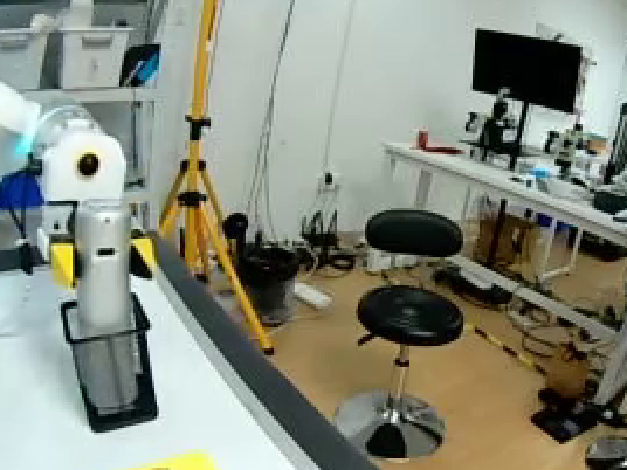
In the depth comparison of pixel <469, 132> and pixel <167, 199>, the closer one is pixel <167, 199>.
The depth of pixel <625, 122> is 3.3 m.
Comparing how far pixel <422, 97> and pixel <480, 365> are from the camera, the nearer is pixel <480, 365>.
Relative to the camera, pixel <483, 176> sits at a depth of 2.1 m.
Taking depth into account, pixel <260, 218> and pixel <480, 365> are 1.6 m apart.
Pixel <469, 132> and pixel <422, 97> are 0.6 m apart.
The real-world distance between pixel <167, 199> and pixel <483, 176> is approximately 1.5 m.
